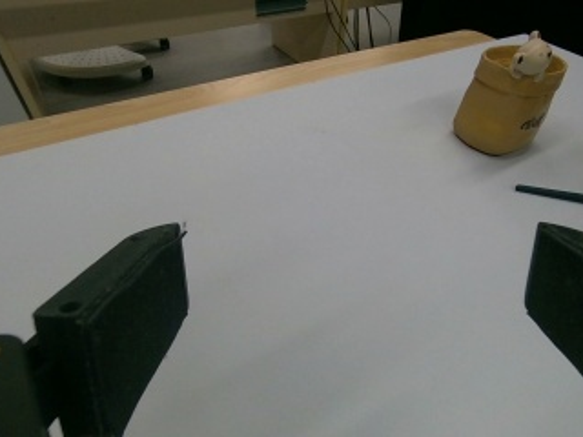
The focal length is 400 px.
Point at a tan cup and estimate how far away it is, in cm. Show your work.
Position in the image: (507, 102)
Opposite edges: (472, 82), (545, 115)
Span in pixels = sqrt((545 - 472)^2 + (115 - 82)^2) = 80 px
Physical span: about 7.1 cm
Depth = focal length * physical span / span in pixels = 400 * 7.1 / 80 = 35.5 cm
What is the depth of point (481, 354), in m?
0.221
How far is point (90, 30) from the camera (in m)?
1.182
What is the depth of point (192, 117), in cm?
39.3
